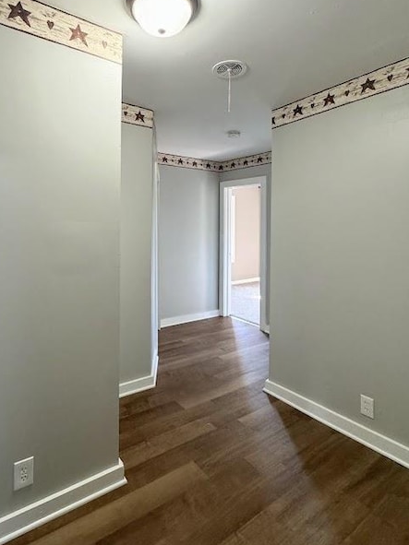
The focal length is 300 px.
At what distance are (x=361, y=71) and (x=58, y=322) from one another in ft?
7.81

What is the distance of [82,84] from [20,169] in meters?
0.54

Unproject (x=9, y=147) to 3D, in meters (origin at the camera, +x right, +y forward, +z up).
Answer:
(-0.87, 1.19, 0.56)

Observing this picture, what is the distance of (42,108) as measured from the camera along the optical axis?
49.1 inches

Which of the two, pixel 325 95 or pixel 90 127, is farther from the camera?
pixel 325 95

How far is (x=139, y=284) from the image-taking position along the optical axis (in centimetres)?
264

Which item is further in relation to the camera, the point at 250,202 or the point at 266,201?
the point at 250,202

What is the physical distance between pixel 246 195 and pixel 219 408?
594 centimetres

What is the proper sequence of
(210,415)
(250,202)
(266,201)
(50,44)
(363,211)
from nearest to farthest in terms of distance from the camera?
(50,44)
(363,211)
(210,415)
(266,201)
(250,202)

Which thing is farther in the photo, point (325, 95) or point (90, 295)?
point (325, 95)

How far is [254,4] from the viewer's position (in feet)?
4.00

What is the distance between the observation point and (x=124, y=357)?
8.71 ft

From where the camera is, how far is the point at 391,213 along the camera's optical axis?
194cm

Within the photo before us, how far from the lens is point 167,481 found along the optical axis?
1.83 m

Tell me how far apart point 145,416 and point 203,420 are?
1.45 ft

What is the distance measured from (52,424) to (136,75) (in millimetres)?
2117

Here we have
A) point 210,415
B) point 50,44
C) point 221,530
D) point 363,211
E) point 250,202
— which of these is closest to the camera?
point 50,44

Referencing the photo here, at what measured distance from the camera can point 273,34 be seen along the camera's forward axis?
1.44 meters

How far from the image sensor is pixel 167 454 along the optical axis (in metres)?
2.04

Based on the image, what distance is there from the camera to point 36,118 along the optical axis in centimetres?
124

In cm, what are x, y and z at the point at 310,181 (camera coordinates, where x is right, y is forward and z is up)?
(82, 232, 74)

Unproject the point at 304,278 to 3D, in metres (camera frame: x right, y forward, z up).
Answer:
(0.78, 2.48, -0.02)

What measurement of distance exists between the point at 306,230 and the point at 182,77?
1.47m
